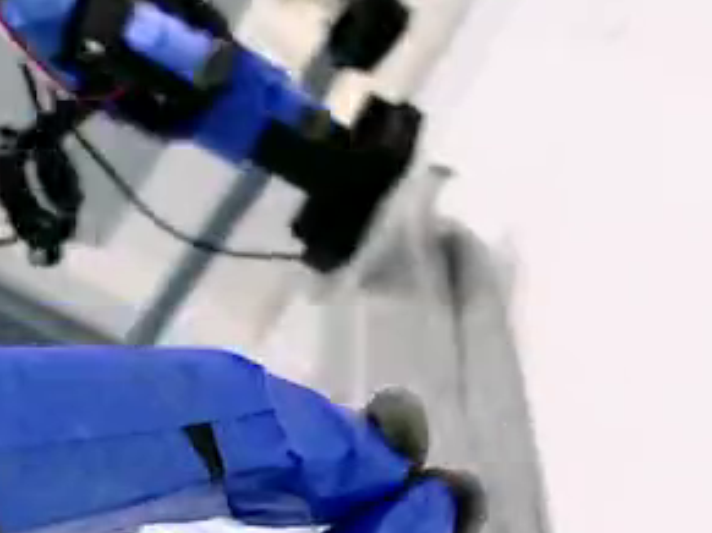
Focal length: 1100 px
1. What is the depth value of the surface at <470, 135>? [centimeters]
Roughly 46.9 centimeters.
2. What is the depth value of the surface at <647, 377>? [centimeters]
Roughly 24.1 centimeters.
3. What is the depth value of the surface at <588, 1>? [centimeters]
Roughly 42.4 centimeters.
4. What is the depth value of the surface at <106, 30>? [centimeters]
Roughly 48.2 centimeters.
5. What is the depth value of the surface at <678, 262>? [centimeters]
Roughly 25.7 centimeters.
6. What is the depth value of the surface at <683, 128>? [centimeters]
Roughly 29.4 centimeters.
